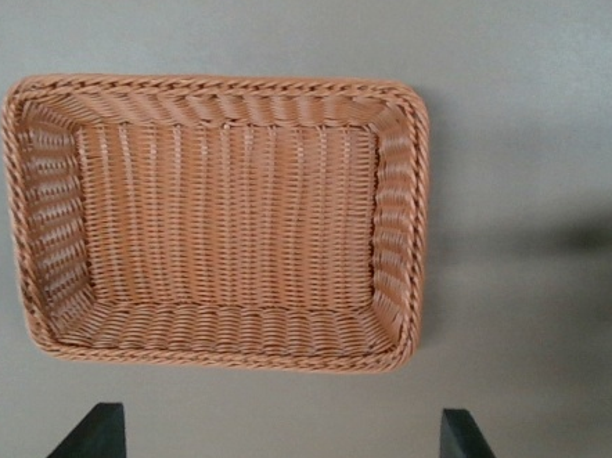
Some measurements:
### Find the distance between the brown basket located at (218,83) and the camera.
42.6cm.

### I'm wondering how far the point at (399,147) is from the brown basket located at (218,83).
15.6cm.

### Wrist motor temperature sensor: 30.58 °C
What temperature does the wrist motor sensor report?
30.58 °C

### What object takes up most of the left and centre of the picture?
A woven basket

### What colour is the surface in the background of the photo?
The surface is grey.

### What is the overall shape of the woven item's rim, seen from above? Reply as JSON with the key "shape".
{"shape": "rounded rectangle"}

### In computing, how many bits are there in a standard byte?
A standard byte has eight bits.

